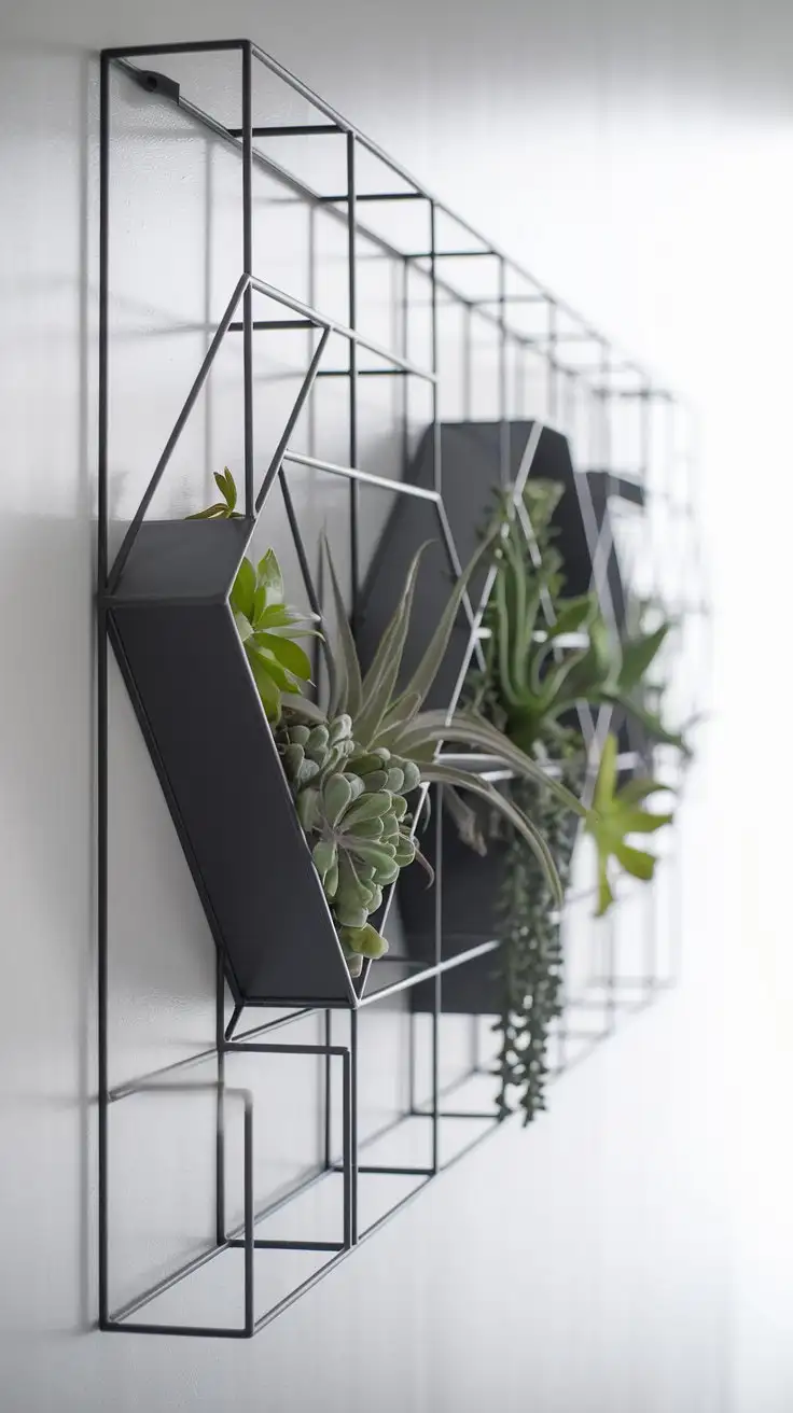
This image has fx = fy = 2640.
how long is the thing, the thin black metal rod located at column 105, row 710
49.0 cm
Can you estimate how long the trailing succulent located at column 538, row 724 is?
34.2 cm
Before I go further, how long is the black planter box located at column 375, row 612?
31.2 cm
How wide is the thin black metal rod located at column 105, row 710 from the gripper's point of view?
0.3 cm
